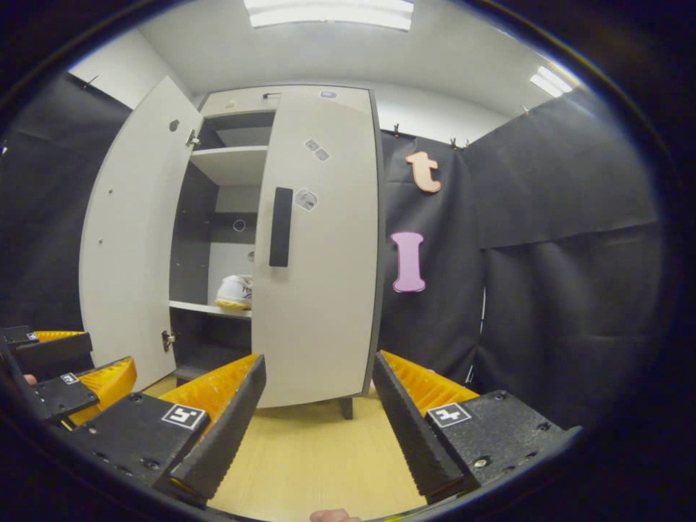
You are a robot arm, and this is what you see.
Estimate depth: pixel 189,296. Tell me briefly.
Its depth is about 55.4 cm.
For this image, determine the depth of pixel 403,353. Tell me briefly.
106.8 cm from the camera.
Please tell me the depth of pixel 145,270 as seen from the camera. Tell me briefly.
Maybe 34.3 cm.
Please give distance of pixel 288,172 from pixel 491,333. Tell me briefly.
It's about 126.8 cm.
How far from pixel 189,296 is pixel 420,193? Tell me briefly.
Approximately 116.5 cm.
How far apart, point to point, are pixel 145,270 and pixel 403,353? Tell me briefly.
113.3 cm or so.
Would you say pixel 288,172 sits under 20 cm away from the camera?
no
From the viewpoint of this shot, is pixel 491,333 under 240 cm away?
yes
